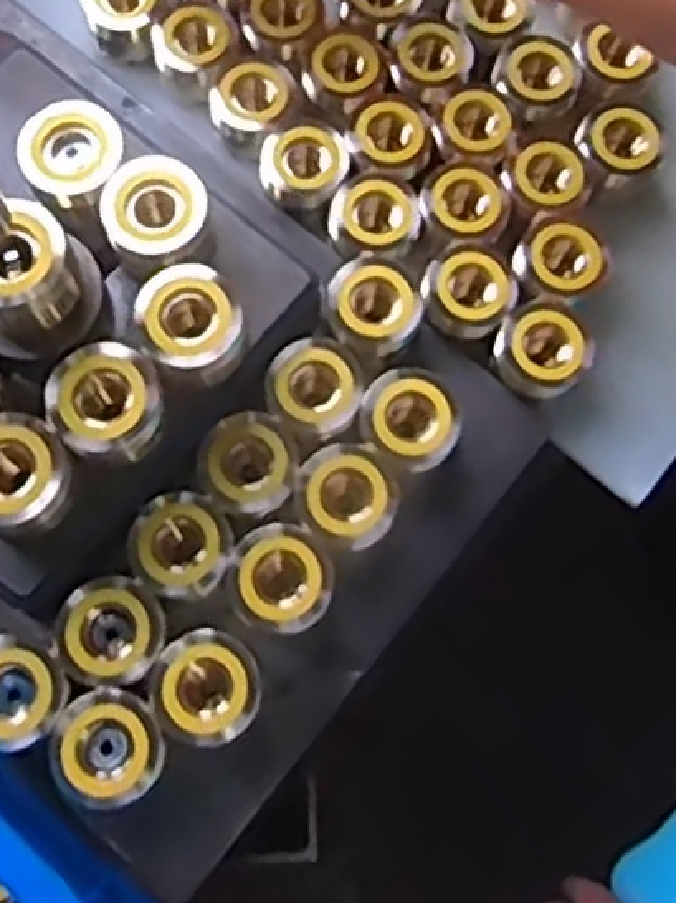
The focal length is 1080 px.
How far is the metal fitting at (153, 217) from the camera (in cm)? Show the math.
Opposite edges: (144, 155), (144, 279)
True size: about 5.0 cm
Apparent size = 279 - 155 = 124 px
Depth = focal length * true size / apparent size = 1080 * 5.0 / 124 = 43.5 cm
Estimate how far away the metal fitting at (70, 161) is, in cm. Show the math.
Opposite edges: (74, 98), (74, 224)
True size: about 5.1 cm
Apparent size = 224 - 98 = 126 px
Depth = focal length * true size / apparent size = 1080 * 5.1 / 126 = 43.7 cm
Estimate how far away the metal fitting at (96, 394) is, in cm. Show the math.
Opposite edges: (43, 401), (162, 401)
True size: about 4.5 cm
Apparent size = 162 - 43 = 119 px
Depth = focal length * true size / apparent size = 1080 * 4.5 / 119 = 40.8 cm
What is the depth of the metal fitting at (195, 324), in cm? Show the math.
Opposite edges: (188, 263), (189, 381)
True size: about 4.6 cm
Apparent size = sqrt((189 - 188)^2 + (381 - 263)^2) = 118 px
Depth = focal length * true size / apparent size = 1080 * 4.6 / 118 = 42.1 cm
